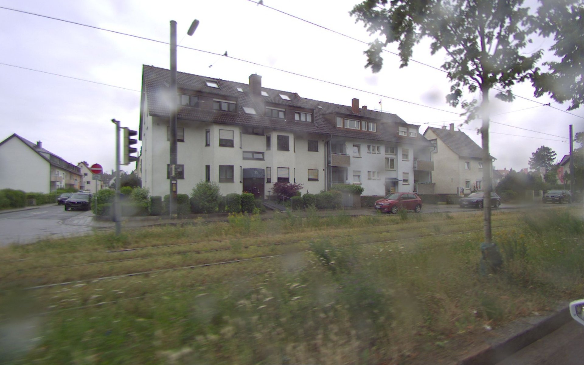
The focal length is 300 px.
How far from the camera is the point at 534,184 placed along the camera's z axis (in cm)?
4296

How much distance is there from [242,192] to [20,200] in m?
30.4

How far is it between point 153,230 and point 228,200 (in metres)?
9.70

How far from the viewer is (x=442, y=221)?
12465mm

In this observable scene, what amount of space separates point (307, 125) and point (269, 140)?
13.7 ft

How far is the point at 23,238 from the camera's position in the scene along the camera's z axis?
327 inches

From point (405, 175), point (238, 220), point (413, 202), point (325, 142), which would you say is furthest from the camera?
point (405, 175)

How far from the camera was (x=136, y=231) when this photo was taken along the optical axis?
9915mm

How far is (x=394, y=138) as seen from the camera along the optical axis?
34235 mm

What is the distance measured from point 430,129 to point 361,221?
37920 mm

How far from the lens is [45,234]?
26.9ft

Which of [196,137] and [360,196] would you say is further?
[360,196]

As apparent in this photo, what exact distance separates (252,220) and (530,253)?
348 inches

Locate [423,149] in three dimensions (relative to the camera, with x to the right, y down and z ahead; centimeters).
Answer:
(1670, -432, 3869)

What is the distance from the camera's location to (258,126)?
27.1m

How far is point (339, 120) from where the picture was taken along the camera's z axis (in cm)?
3196

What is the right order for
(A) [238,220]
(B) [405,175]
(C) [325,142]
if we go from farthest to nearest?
(B) [405,175] > (C) [325,142] > (A) [238,220]

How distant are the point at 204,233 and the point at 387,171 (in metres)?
28.7

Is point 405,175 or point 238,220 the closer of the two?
point 238,220

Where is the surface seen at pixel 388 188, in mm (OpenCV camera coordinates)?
(11020, 461, 35091)

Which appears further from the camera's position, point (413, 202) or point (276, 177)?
point (276, 177)

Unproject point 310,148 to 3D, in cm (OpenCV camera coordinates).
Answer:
(158, -336, 2913)

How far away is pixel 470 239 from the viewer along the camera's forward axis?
23.4ft
